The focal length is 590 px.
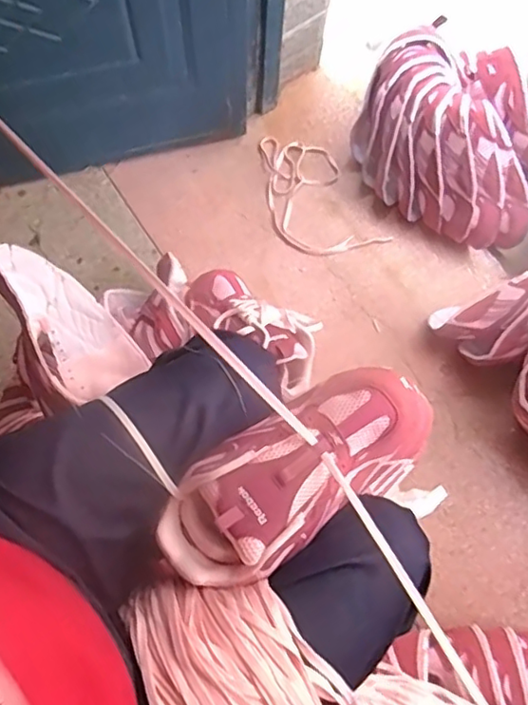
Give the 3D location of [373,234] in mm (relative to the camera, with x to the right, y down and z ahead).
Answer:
(204, -221, 1109)

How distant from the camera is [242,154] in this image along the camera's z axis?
1.153 meters

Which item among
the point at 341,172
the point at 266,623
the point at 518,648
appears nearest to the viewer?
the point at 266,623

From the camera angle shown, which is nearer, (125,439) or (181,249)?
(125,439)

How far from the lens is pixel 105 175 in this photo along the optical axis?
1.099 metres

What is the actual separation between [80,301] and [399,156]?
0.649 m

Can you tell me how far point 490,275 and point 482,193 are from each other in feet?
0.481

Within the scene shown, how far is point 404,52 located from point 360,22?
37.2 cm

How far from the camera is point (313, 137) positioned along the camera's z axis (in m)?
1.176

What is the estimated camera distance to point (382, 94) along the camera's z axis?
1.060 meters

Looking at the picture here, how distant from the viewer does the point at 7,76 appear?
85.2cm

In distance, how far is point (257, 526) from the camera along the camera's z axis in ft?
1.539

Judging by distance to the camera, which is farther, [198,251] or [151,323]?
[198,251]

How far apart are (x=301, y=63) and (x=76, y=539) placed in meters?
1.048

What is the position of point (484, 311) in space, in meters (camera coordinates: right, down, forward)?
(0.361, -0.068, 0.979)

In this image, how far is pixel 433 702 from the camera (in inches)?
28.61

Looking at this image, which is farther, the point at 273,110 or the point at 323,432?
the point at 273,110

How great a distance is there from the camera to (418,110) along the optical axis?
1.028 metres

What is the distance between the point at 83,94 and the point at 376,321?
609 millimetres

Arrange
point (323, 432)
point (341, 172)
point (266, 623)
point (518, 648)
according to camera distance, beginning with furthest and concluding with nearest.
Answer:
point (341, 172), point (518, 648), point (323, 432), point (266, 623)

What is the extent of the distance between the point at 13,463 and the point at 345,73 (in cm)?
121.3

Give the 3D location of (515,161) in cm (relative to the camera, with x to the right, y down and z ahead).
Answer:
(44.0, -33.4, 104.7)

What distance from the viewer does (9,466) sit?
49.1 centimetres
